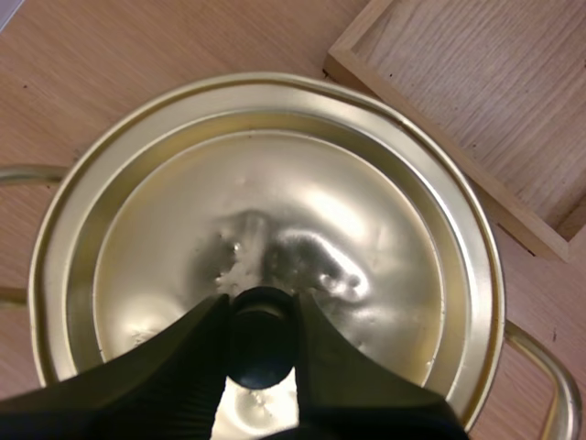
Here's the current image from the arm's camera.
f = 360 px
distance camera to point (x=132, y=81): 19.5cm.
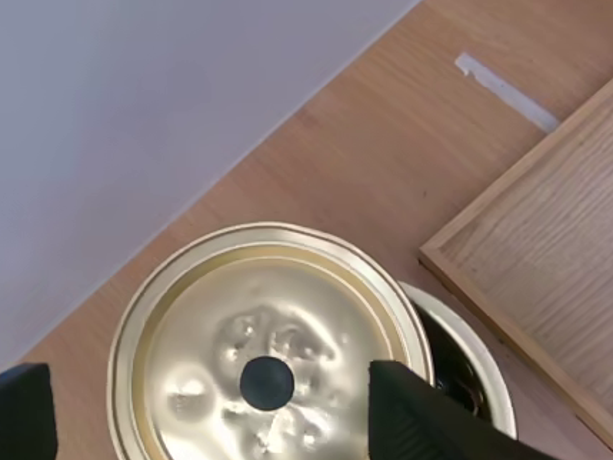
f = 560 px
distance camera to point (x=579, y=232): 35.9cm.
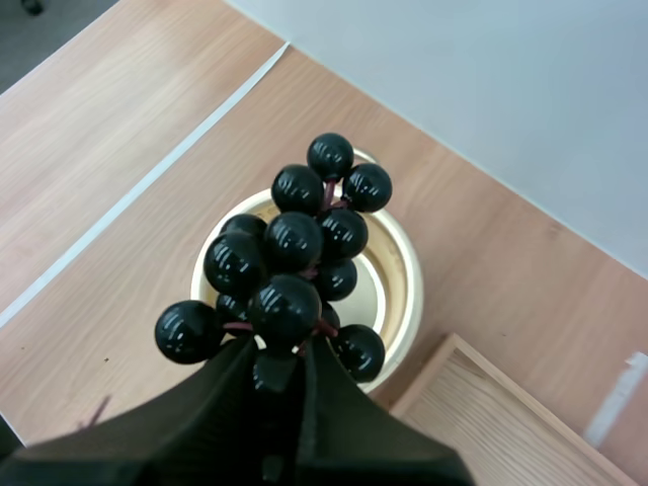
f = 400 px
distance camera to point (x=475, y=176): 38.1cm.
